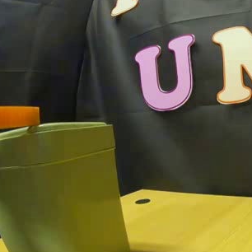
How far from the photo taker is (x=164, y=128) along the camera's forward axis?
3.484 feet

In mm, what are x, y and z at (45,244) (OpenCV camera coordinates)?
(-134, 182, 358)

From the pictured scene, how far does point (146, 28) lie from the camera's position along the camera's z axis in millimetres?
1152

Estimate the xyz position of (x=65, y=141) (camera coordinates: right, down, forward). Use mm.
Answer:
(-83, 19, 363)

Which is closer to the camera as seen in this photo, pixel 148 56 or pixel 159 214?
pixel 159 214

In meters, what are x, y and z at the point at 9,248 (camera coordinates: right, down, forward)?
(-0.236, 0.220, 0.414)

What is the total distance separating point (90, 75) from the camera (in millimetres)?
1426

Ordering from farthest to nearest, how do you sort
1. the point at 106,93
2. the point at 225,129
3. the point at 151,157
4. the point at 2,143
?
the point at 106,93 > the point at 151,157 > the point at 225,129 > the point at 2,143

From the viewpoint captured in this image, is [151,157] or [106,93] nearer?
[151,157]

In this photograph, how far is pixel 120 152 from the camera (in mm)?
1269

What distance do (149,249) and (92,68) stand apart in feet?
3.68

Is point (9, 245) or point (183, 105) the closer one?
point (9, 245)

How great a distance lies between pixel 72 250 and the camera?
0.35 metres

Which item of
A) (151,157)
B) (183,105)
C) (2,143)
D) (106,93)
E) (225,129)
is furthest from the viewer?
(106,93)

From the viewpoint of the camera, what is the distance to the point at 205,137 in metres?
0.92

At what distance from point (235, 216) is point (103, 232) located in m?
0.39

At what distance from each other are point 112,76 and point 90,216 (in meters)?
1.00

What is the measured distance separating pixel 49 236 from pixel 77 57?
121.6 cm

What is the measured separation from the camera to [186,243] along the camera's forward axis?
50.8 cm

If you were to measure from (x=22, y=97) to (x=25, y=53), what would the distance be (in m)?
0.24

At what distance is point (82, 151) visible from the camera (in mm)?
392

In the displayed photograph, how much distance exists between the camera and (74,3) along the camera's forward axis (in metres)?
1.38

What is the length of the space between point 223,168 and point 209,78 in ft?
1.18
